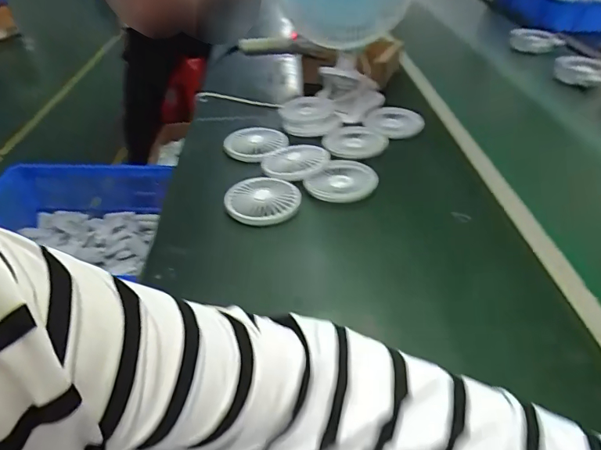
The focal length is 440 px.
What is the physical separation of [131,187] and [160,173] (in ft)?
0.331

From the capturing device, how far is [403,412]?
0.265 m

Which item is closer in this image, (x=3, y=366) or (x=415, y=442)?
(x=3, y=366)

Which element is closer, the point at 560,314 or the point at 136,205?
the point at 560,314

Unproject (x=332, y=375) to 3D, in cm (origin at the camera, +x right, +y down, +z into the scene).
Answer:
(1.9, 9.3, 27.3)

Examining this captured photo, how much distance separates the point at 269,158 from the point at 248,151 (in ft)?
0.116

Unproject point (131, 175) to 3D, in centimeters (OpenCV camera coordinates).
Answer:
(-44.5, -13.1, 116.7)

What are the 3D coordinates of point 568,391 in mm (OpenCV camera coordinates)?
(213, 133, 353)

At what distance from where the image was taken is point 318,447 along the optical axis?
0.846ft

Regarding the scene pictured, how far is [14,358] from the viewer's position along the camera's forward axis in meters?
0.187

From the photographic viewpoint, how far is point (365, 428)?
0.259 metres

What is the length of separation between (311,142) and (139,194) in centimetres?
70.1

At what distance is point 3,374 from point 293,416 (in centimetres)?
14.7

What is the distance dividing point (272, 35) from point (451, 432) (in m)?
0.690

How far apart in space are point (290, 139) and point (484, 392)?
1.439 feet

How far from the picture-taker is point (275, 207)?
50.6cm

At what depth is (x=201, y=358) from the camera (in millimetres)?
241

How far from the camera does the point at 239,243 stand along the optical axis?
748 mm

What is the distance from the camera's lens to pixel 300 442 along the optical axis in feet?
0.841

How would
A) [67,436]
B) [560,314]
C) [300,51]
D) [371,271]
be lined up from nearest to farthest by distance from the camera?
[67,436]
[560,314]
[371,271]
[300,51]

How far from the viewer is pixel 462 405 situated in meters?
0.269

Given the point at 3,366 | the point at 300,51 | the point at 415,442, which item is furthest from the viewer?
the point at 300,51

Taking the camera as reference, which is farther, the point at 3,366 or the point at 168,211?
the point at 168,211
